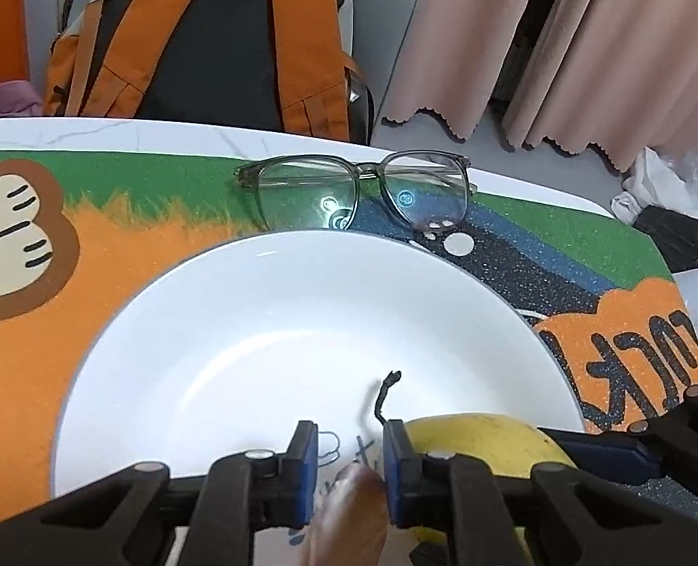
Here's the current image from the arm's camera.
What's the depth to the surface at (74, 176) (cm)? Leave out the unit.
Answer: 27.4
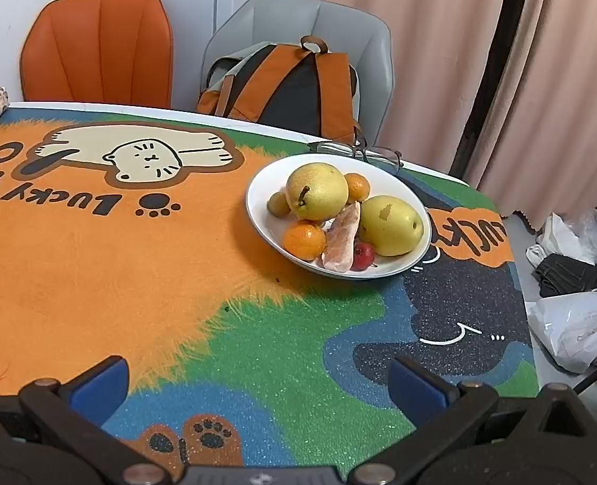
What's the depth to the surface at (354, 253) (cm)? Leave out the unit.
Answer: 39.7
